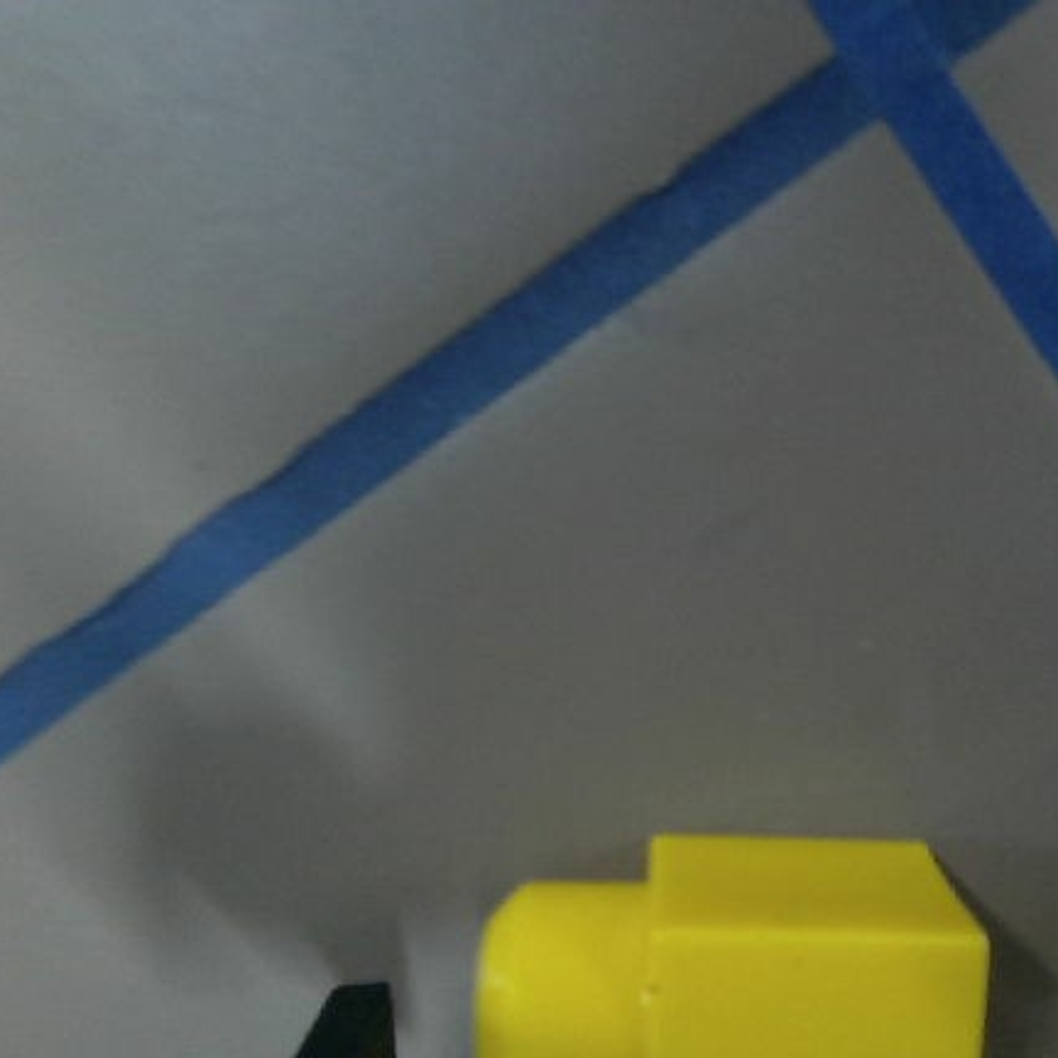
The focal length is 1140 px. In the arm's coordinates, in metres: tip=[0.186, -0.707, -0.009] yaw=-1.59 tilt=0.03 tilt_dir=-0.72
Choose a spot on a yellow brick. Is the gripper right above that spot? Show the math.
Yellow brick: at (760, 1002)
Going straight down, the gripper lands at: (746, 999)
Gap right in the picture ≈ -0.001 m
Gap up in the picture ≈ 0.014 m
Picture right, in the arm's axes = (cos(yaw), sin(yaw)) = (cos(-1.59), sin(-1.59)) = (-0.019, -1.000)
Picture up, in the arm's axes = (-sin(yaw), cos(yaw)) = (1.000, -0.019)
Move = gap right * picture right + gap up * picture up = -0.001 * (-0.019, -1.000) + 0.014 * (1.000, -0.019) = (0.014, 0.001) m
Goal = tip + move = (0.186, -0.707) + (0.014, 0.001) = (0.200, -0.706) m
Length of the move = sqrt(0.014^2 + 0.001^2) = 0.014 m
Lined up (within 0.02 m)? 0.014 < 0.02, so yes
